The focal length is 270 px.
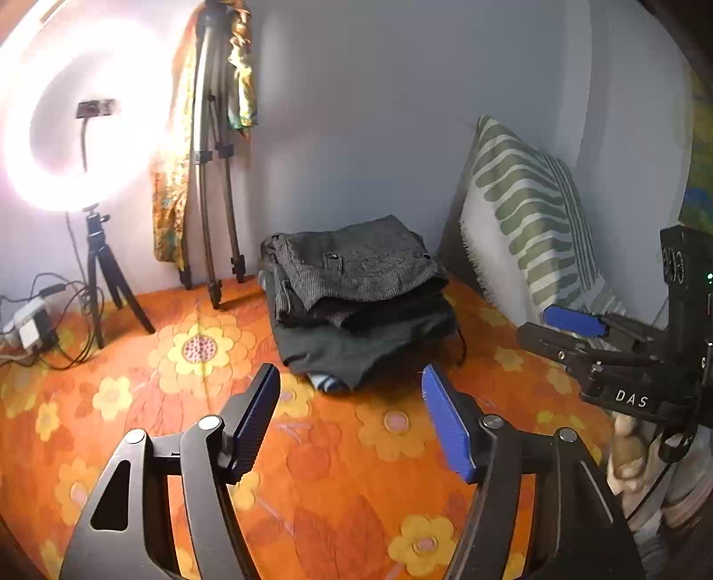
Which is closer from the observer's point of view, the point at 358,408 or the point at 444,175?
the point at 358,408

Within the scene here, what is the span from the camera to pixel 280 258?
0.375 meters

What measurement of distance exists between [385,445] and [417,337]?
5.77 inches

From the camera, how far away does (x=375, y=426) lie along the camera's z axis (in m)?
0.299

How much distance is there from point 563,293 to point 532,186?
0.256 metres

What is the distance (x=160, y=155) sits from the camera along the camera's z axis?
0.957 ft

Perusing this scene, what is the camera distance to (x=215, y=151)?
13.63 inches

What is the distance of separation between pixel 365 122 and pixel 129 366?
0.577m

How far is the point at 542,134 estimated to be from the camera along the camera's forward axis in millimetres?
675

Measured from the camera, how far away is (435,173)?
595 millimetres

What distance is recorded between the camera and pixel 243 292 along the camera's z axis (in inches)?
18.64

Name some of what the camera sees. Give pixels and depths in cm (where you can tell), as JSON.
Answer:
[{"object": "orange flowered bedsheet", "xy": [334, 467], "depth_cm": 24.9}, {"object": "small tripod", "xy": [94, 232]}, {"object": "taller folded tripod", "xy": [202, 158], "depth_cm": 29.5}]

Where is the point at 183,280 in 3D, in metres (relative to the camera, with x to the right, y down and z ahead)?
(-0.314, -0.030, 0.440)

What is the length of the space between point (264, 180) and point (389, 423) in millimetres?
427

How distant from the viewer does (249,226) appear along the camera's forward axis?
0.467 m

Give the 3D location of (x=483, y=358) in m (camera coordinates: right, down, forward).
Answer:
(0.222, 0.104, 0.420)

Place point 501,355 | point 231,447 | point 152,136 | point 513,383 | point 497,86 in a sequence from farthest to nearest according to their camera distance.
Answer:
point 497,86 > point 501,355 > point 513,383 > point 152,136 > point 231,447

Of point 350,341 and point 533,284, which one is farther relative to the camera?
point 533,284
